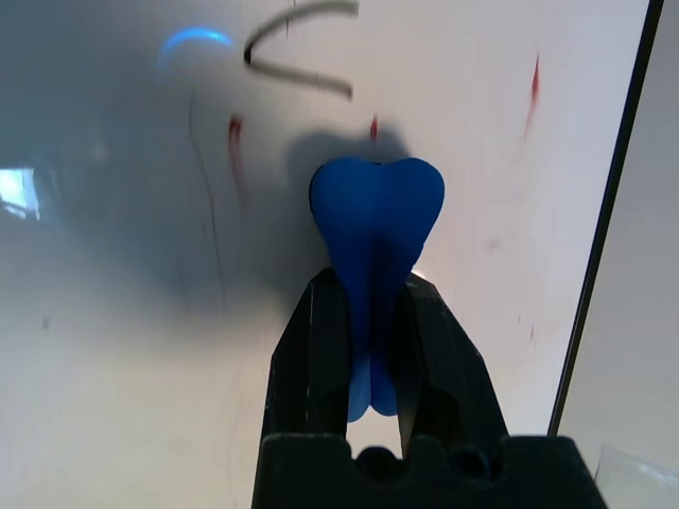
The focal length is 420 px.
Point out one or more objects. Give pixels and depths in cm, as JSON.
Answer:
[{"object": "eraser", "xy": [378, 227], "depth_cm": 10.3}]

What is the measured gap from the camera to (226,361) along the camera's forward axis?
5.01 inches

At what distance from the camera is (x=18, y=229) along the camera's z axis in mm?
101

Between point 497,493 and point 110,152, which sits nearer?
point 497,493

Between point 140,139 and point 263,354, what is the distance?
7.1 centimetres

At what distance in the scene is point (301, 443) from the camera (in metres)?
0.063

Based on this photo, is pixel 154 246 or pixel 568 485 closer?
pixel 568 485

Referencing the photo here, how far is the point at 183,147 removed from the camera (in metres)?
0.105

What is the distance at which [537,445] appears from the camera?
6.6cm

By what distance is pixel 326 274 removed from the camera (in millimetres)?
111

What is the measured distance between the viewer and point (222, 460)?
0.454ft

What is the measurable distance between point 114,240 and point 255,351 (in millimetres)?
51

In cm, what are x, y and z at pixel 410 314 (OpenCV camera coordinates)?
(1.7, 1.4, 9.5)

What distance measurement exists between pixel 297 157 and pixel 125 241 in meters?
0.050

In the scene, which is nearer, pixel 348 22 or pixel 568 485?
pixel 568 485

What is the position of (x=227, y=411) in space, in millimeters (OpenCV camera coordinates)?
(-34, 51, 133)

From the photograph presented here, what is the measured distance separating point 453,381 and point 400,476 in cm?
2.4

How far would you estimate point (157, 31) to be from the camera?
0.314 ft
